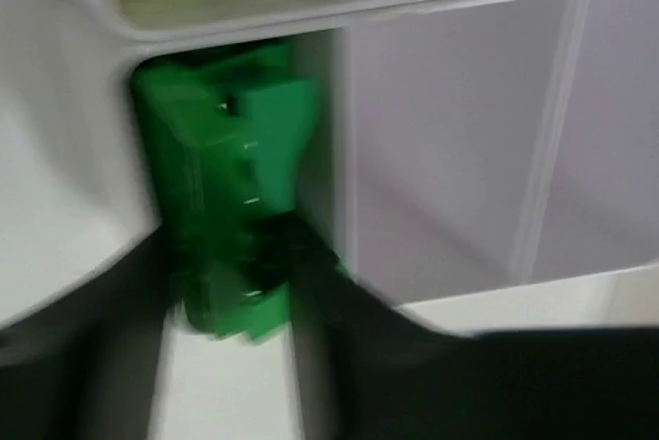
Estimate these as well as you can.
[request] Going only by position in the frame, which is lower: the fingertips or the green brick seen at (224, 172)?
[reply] The fingertips
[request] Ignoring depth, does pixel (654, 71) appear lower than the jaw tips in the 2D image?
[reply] No
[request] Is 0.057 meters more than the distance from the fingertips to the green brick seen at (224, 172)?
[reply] Yes
